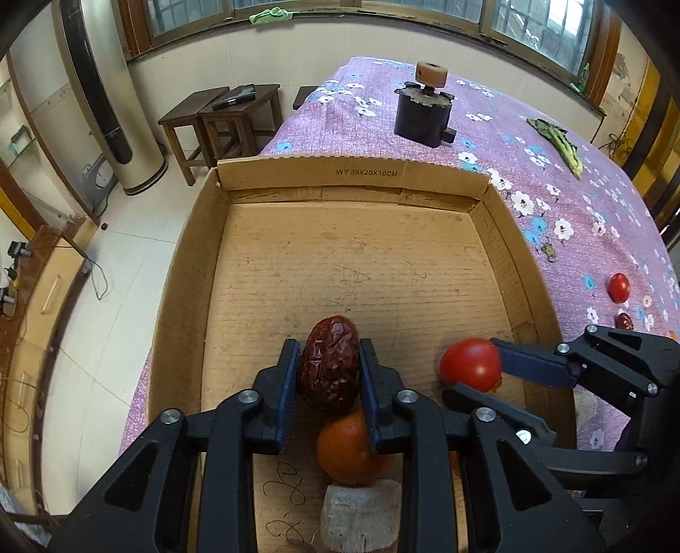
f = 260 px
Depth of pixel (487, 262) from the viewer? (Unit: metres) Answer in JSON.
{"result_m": 0.168}
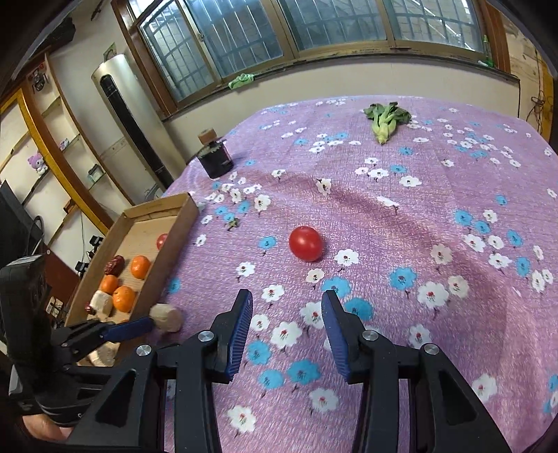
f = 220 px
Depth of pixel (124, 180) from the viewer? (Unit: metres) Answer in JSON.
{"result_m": 1.578}
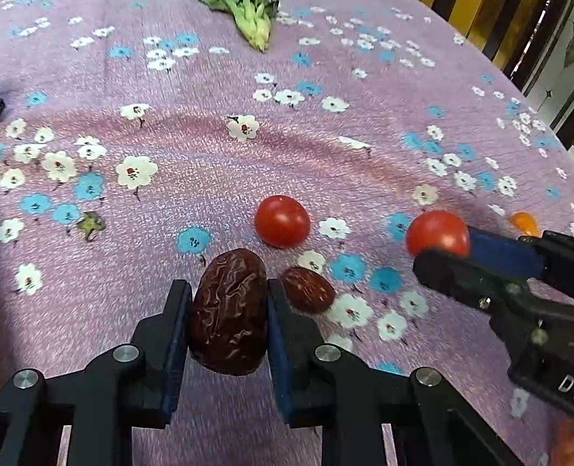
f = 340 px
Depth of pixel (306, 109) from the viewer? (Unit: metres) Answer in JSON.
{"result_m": 0.281}
